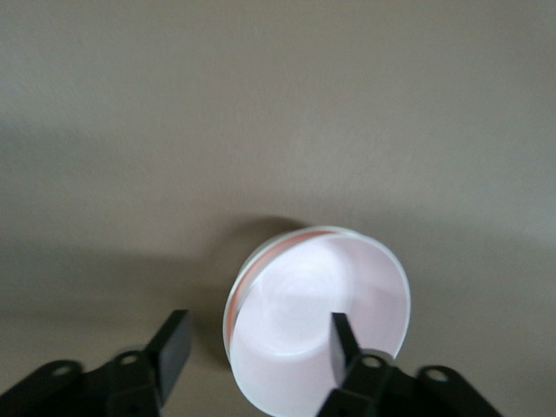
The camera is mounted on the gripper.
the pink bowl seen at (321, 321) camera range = 23.3 centimeters
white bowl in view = YES
